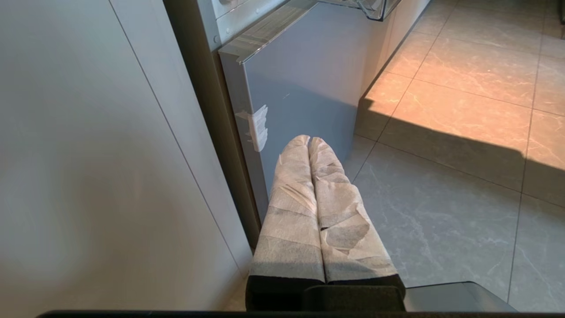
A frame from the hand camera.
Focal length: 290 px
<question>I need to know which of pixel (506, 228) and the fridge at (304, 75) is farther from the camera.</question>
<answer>Pixel (506, 228).</answer>
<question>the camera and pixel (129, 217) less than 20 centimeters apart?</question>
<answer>No.</answer>
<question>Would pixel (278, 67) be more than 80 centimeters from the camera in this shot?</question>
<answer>No.</answer>
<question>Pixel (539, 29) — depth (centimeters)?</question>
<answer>194.8 centimeters.</answer>
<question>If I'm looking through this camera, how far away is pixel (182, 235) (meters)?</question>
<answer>0.604 meters.</answer>
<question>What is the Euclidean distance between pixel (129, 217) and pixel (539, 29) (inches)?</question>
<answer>104.4 inches.</answer>
